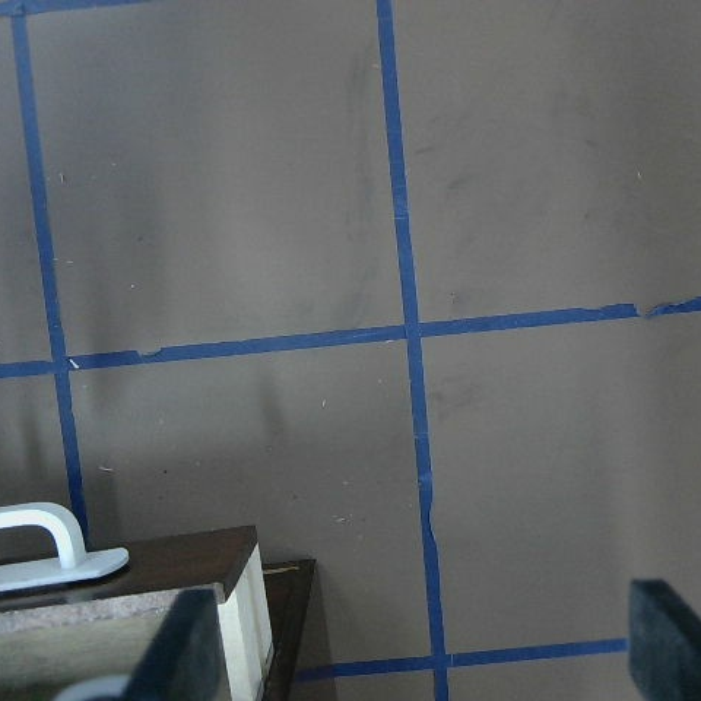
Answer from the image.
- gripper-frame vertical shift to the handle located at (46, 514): 5 cm down
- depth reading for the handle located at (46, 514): 35 cm
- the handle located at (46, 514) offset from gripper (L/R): 18 cm to the left
